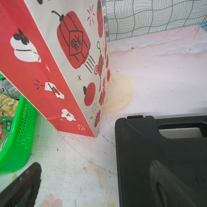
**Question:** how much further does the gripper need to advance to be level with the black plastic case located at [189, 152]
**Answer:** 5.3 centimetres along the approach axis.

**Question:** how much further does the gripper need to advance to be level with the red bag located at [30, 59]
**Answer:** 10.2 centimetres along the approach axis.

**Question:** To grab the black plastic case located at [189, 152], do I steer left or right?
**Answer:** Hmm, right.

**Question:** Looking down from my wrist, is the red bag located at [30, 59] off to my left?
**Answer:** Yes.

